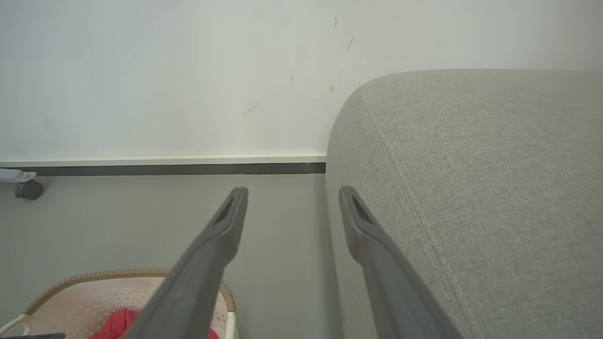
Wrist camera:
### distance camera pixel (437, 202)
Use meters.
approx. 0.166 m

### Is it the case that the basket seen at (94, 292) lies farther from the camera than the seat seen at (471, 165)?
yes

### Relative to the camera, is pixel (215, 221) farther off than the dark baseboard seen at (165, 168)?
no

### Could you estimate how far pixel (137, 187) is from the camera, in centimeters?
approx. 63.5 cm

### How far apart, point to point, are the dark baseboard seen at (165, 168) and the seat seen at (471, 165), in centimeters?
approx. 72.2 cm

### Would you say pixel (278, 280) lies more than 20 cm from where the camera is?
yes

